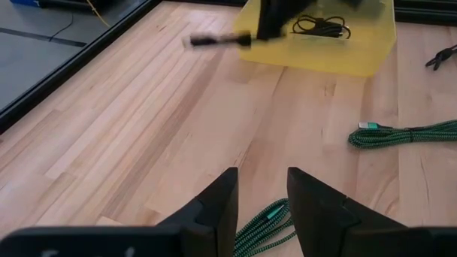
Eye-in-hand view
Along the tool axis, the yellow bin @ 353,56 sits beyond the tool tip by 31 centimeters.
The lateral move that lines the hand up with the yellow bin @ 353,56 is 16 centimeters right.
